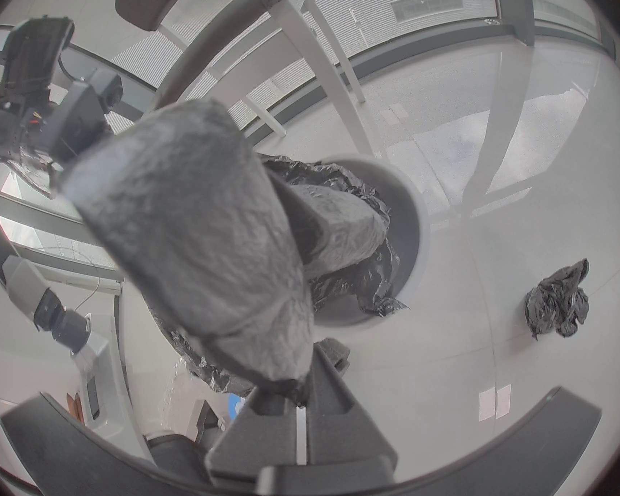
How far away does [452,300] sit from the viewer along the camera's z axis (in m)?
0.309

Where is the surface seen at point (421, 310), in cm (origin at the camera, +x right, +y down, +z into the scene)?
(22.6, 12.4, 33.6)

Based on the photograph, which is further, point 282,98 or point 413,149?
point 282,98

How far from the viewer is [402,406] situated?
0.300 meters

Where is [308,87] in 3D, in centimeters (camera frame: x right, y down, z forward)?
(0.4, -61.9, 58.5)

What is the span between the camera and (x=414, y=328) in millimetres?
336

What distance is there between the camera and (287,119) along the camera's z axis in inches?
26.36

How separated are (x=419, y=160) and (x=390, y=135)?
119 millimetres

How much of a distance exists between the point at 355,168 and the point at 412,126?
362 millimetres

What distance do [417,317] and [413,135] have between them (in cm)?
44.2

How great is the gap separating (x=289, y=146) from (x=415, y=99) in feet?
1.494

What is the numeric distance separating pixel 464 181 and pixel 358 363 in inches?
18.27

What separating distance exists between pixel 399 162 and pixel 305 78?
0.538m

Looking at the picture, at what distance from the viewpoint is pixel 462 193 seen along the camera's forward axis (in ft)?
1.080

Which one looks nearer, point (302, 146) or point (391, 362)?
point (391, 362)

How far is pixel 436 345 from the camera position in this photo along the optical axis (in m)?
0.305

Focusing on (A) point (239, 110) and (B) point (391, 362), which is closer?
(B) point (391, 362)

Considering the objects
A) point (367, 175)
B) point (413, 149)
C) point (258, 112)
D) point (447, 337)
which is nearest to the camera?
point (367, 175)

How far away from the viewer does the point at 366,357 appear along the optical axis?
36.9 centimetres

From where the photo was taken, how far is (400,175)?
0.181 m

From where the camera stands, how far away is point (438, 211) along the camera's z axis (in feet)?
1.158

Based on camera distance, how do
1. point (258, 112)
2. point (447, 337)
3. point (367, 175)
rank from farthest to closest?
point (258, 112)
point (447, 337)
point (367, 175)

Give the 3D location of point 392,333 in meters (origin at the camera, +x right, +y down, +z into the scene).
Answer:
(0.175, 0.178, 0.355)
